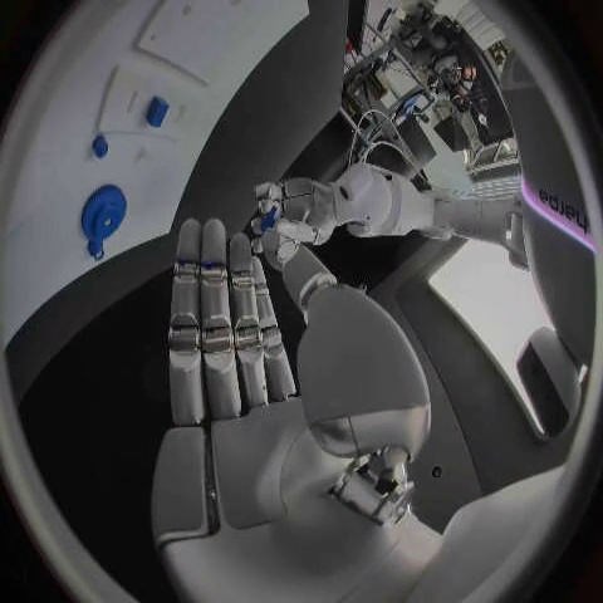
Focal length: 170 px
Camera distance of point x=423, y=287? I need it in inches. Leave out the unit.
88.6
Camera distance of point x=221, y=158? I need it in inches. Leave out the unit.
10.3
Camera distance of point x=282, y=113? I need it in inches. Leave out the unit.
11.3
Camera distance of point x=195, y=166? I need it in inches. Leave out the unit.
8.5
